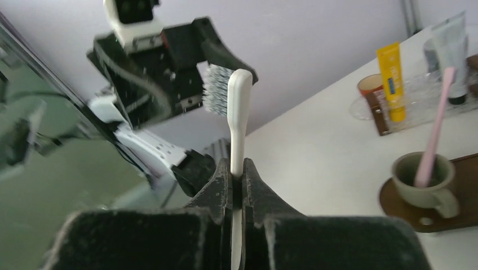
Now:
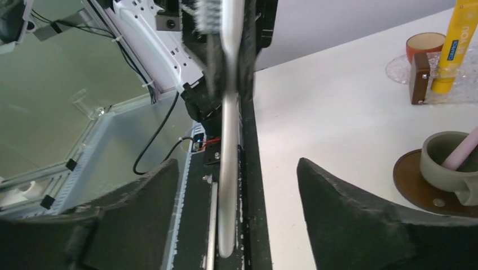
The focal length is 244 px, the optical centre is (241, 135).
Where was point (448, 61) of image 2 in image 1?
[392, 94]
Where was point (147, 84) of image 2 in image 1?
[143, 172]
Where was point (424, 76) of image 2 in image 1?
[378, 111]
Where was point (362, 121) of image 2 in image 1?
[342, 162]
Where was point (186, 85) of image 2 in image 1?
[173, 167]
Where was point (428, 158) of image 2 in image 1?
[399, 182]
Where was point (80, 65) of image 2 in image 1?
[80, 170]
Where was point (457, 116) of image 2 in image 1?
[420, 137]
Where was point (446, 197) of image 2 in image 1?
[430, 214]
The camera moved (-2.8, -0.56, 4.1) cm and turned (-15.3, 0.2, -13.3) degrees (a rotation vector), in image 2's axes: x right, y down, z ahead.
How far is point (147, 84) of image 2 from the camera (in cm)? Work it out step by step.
Match in image 1: (143, 172)
Lens distortion: small
Corrected for the turn = (143, 172) rotated by (15.3, -0.2, 13.3) degrees = (143, 83)
Disparity in x = 143 - 147 = -4 px, too small to triangulate
Depth ~ 81.4 cm
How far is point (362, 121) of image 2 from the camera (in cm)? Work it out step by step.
Match in image 1: (342, 162)
Lens distortion: small
Corrected for the turn = (342, 162) rotated by (15.3, -0.2, 13.3) degrees = (339, 119)
Disparity in x = 339 - 362 = -23 px
Pixels from centre = 339 - 241 = 98 px
Depth = (focal length * move right - pixels from centre * move ahead) / disparity = (244 * (-2.8) - 98 * 4.1) / (-23) = (-683.2 - 401.8) / (-23) = -1085 / (-23) = 47.2 cm
